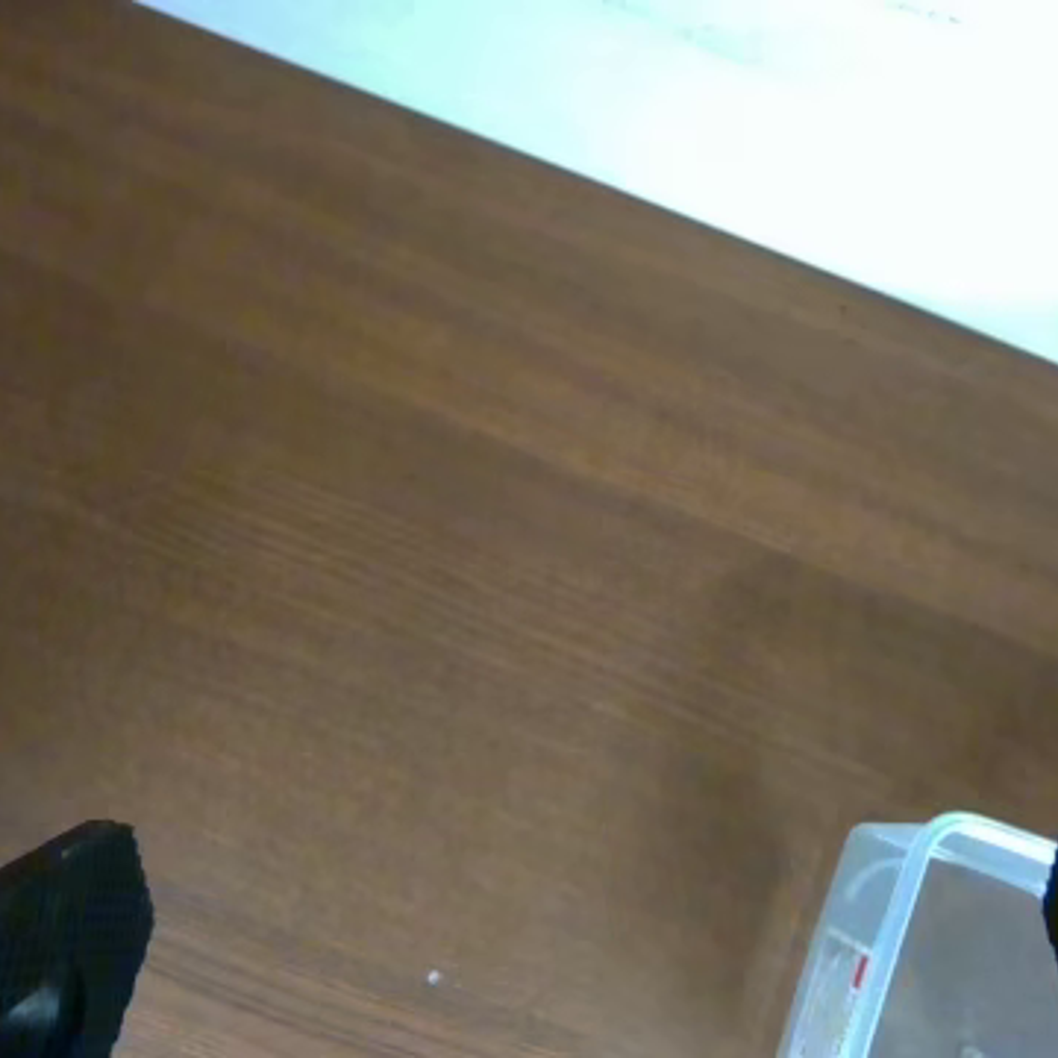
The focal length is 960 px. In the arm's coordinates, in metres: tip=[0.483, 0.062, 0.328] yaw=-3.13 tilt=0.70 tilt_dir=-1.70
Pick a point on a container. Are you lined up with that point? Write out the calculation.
Container: pixel (933, 971)
Spot straight below the gripper: (507, 784)
Gap right in the image ≈ 0.194 m
Gap up in the image ≈ -0.081 m
Image right, in the arm's axes = (cos(yaw), sin(yaw)) = (cos(-3.13), sin(-3.13)) = (-1.000, -0.012)
Image up, in the arm's axes = (-sin(yaw), cos(yaw)) = (0.012, -1.000)
Move = gap right × image right + gap up × image up = 0.194 × (-1.000, -0.012) + (-0.081) × (0.012, -1.000) = (-0.195, 0.079) m
Target = tip + move = (0.483, 0.062) + (-0.195, 0.079) = (0.288, 0.141) m
Distance to move = √((-0.195)² + 0.079²) = 0.210 m
Lined up (within 0.02 m)? 0.210 ≥ 0.02, so no
